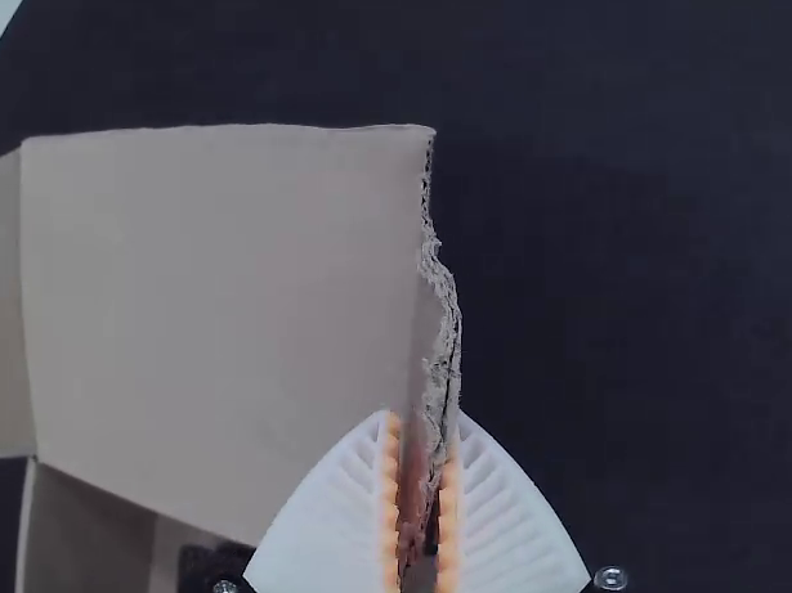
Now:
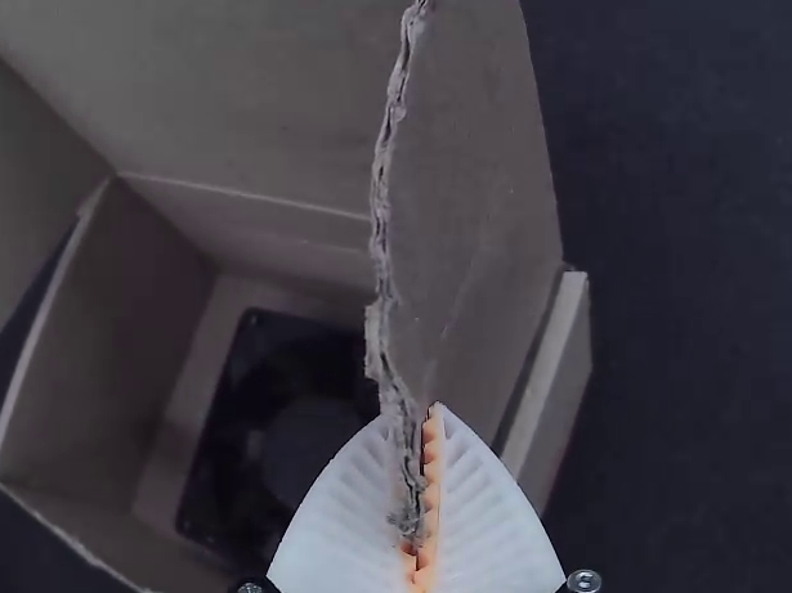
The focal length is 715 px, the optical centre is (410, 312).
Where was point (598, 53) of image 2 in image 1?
[484, 227]
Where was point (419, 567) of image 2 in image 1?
moved
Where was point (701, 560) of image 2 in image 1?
out of view
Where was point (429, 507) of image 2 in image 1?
moved
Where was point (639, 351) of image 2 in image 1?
hidden
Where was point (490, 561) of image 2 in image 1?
moved
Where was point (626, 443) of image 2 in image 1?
out of view
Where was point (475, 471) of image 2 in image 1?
moved
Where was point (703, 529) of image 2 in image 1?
out of view
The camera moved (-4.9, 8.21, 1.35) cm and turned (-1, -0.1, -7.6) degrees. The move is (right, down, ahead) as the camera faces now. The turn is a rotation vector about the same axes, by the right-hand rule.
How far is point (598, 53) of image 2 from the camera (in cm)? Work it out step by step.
In image 1: (484, 227)
Lens distortion: too large to triangulate
Depth ≈ 30.0 cm
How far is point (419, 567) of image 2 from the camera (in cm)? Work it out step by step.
In image 1: it moved, so can't triangulate
Depth ≈ 11.2 cm
